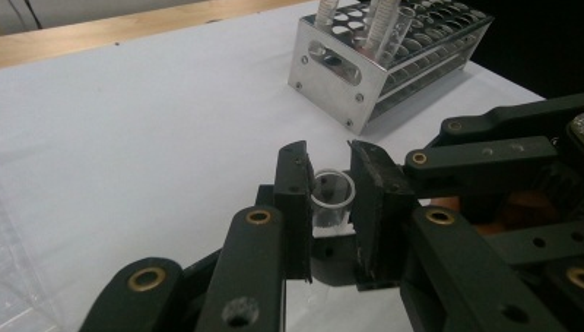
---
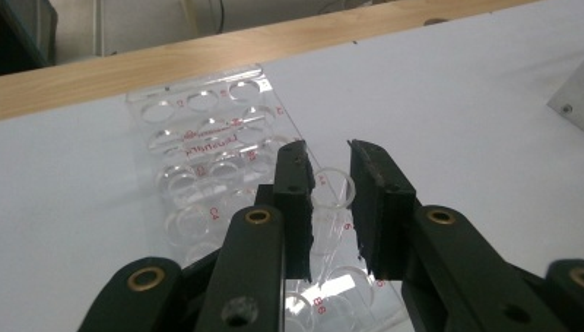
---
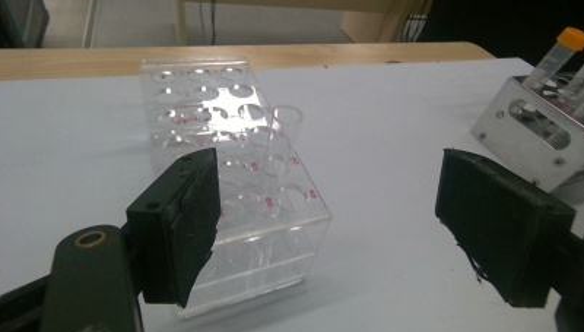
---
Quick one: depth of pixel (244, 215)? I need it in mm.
149 mm
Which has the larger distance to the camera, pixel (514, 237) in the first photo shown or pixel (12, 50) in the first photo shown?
pixel (12, 50) in the first photo shown
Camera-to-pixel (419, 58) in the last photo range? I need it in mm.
532 mm
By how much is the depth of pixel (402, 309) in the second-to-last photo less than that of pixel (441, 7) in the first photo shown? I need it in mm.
199 mm
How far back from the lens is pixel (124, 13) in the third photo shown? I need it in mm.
1885 mm
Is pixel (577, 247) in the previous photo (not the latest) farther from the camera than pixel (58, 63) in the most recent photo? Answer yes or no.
no
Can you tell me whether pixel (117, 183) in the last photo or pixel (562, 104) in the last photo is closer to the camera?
pixel (117, 183) in the last photo
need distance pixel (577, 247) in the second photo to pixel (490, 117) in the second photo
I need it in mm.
120 mm
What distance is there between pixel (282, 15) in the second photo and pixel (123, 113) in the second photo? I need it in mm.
1664 mm
